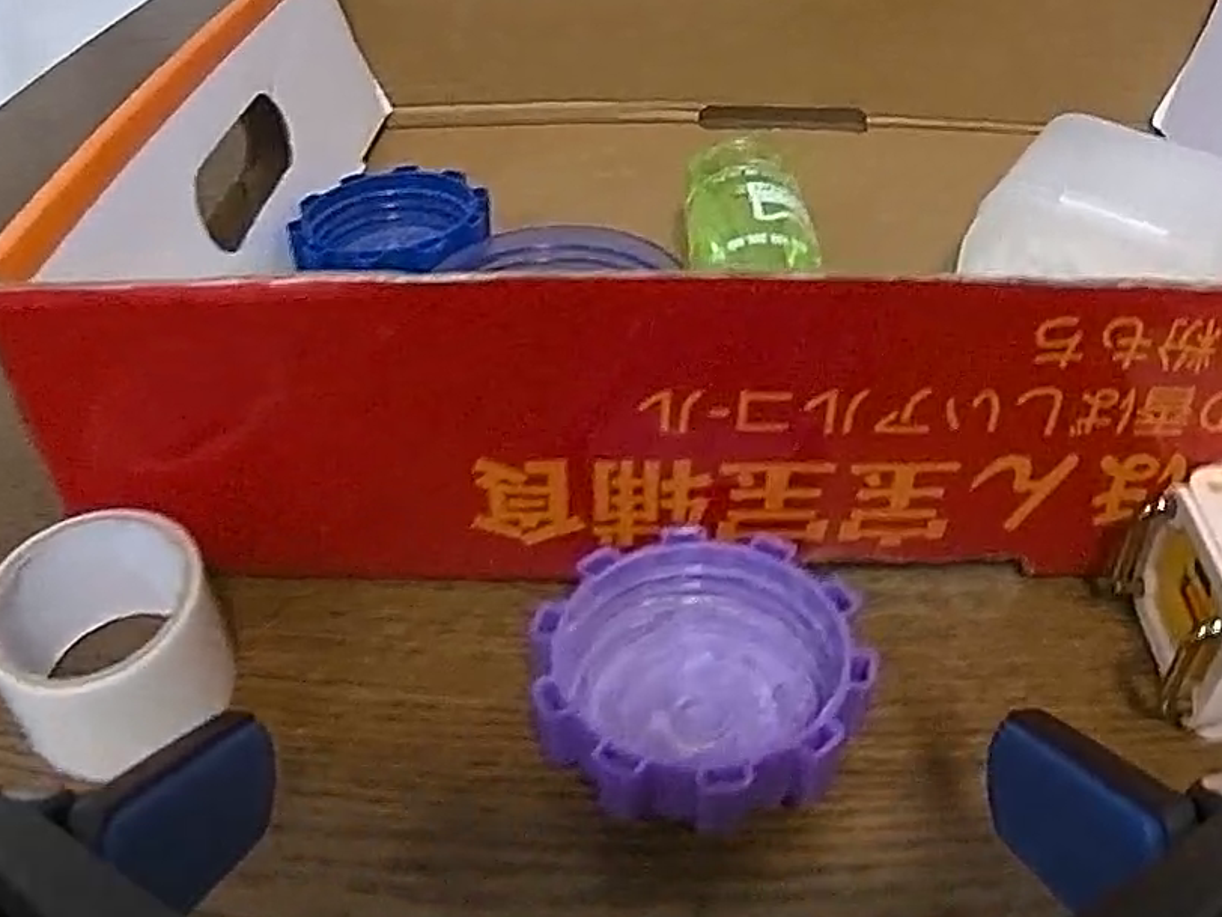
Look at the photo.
### How far off is the green bottle from whoever took this picture, in inches?
That's 10.4 inches.

### Now find how far the purple toothed lid located at (705,679) is from the white tape roll located at (95,571). Give it in inches.
It comes to 4.7 inches.

### How much jaw opening does the purple toothed lid located at (705,679) require, in inches?
Around 2.1 inches across.

### Estimate depth: the red cardboard box. Give it in inches.
7.3 inches, roughly.

### The blue lid located at (404,217) or the white tape roll, which one's closer?
That would be the white tape roll.

